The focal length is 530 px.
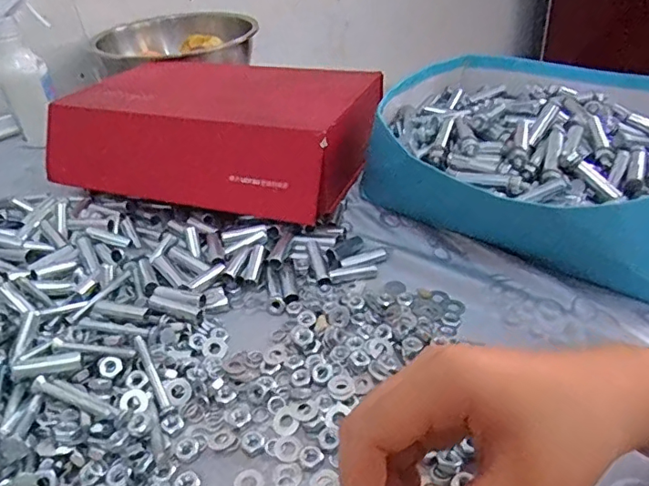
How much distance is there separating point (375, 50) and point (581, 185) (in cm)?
111.1

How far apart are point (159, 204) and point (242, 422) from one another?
275 millimetres

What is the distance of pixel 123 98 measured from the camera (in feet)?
1.726

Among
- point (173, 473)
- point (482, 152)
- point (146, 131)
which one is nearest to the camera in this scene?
point (173, 473)

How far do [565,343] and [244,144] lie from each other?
0.964 ft

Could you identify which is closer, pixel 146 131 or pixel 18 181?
pixel 146 131

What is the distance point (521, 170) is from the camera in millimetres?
403

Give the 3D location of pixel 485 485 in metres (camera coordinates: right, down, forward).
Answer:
(0.056, 0.084, 0.183)

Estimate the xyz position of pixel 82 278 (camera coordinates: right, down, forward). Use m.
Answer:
(-0.193, 0.029, 0.420)

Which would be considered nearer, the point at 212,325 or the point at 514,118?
the point at 212,325

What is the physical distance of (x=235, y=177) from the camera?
46.6cm

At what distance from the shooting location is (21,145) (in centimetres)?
67.4

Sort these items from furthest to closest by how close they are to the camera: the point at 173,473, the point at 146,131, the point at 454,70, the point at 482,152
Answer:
the point at 454,70 > the point at 146,131 > the point at 482,152 > the point at 173,473

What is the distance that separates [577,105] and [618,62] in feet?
6.632

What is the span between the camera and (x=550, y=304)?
371 mm

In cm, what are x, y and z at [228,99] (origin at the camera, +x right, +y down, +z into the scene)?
(-9.5, -14.2, 52.1)

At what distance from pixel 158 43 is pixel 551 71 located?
0.561 metres

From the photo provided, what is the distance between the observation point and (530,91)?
52.7 centimetres

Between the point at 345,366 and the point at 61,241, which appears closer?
the point at 345,366

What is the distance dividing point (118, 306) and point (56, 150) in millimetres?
247

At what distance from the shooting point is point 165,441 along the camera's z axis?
12.03 inches

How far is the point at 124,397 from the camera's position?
0.323 metres

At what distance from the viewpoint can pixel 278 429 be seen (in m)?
0.311
